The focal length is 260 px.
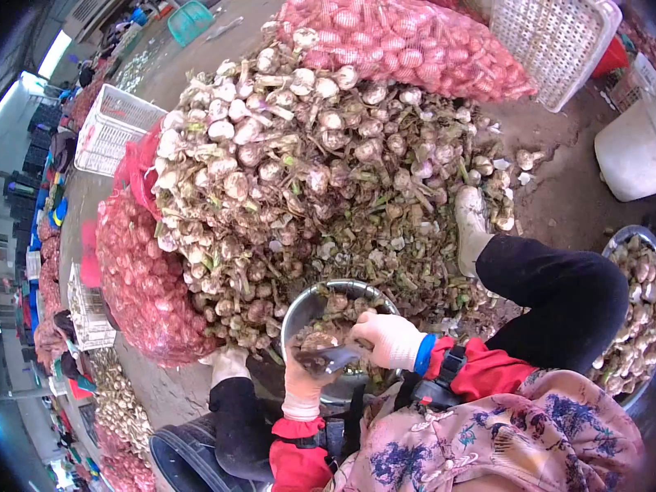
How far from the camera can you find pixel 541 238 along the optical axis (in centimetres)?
55.5

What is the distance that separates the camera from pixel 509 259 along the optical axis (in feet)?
1.147

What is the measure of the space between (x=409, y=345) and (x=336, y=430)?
0.629ft

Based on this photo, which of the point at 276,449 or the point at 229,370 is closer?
the point at 276,449

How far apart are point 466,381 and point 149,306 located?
0.776 metres

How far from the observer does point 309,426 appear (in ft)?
1.056

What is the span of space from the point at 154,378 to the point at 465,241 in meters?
1.566

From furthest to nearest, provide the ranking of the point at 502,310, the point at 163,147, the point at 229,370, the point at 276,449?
the point at 229,370
the point at 502,310
the point at 163,147
the point at 276,449

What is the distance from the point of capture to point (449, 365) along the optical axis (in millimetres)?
293

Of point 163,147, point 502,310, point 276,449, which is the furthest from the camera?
point 502,310

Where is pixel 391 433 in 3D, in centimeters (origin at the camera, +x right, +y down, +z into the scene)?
(8.2, 25.1, 26.5)

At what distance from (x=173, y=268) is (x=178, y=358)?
0.301m

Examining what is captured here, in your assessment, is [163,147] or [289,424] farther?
[163,147]

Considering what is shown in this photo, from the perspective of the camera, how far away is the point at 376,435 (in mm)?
263

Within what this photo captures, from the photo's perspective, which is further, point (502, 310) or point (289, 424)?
point (502, 310)

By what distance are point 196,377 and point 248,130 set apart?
3.392 feet

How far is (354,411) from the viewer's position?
0.472 metres

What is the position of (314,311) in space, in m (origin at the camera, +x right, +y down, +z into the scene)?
(-0.040, 0.185, 0.701)

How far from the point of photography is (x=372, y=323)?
377mm

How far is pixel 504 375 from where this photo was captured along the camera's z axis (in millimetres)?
247

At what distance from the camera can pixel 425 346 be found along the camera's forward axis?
323mm

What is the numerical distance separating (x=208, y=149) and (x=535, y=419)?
634 mm

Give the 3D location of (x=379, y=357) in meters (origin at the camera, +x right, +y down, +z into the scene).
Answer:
(0.076, 0.165, 0.345)
